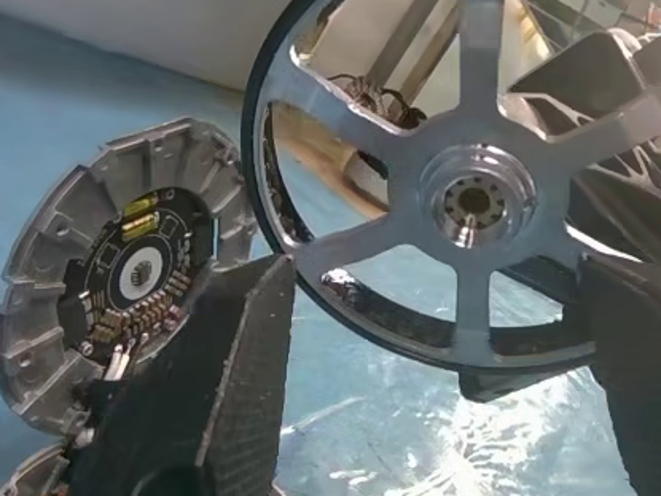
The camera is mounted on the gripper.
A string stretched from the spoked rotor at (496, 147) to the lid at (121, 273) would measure 11 centimeters.
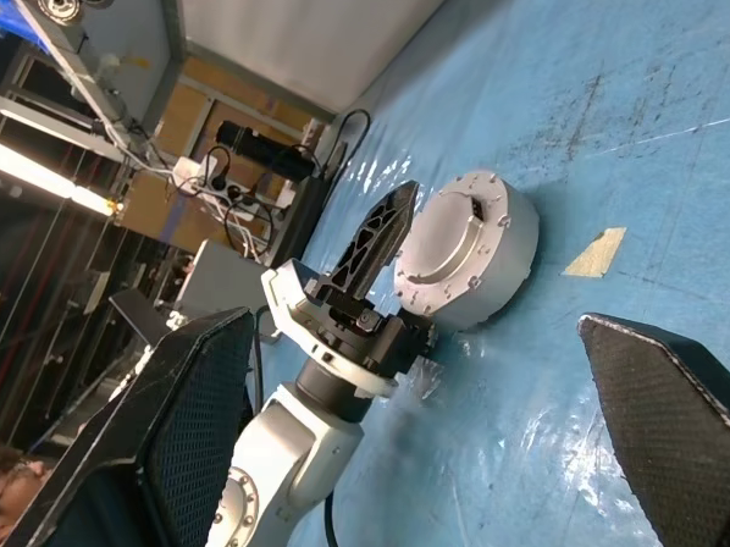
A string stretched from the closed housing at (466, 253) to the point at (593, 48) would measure 16 centimeters.
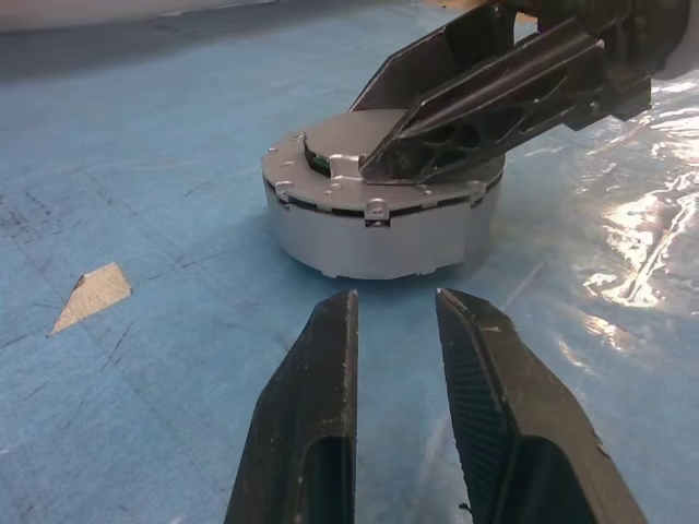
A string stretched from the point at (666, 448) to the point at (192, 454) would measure 13 centimeters.
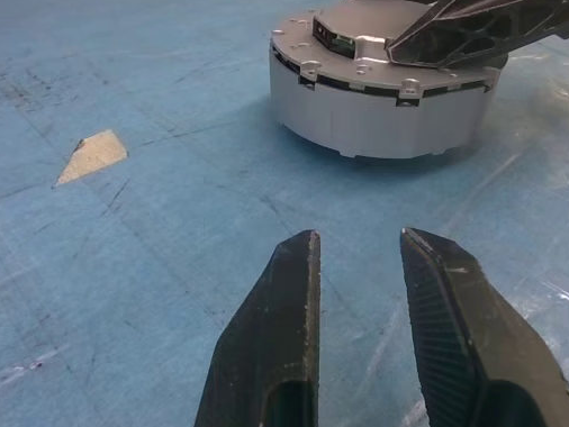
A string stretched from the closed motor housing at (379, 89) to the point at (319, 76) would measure 2 centimeters.
